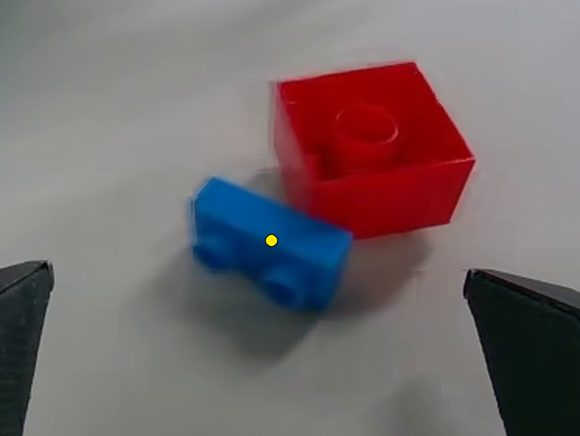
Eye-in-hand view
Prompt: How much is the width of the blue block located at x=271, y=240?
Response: 0.017 m or so.

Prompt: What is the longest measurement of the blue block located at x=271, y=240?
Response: It's 0.032 m long.

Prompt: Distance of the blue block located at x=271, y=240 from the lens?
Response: Estimated at 0.119 m.

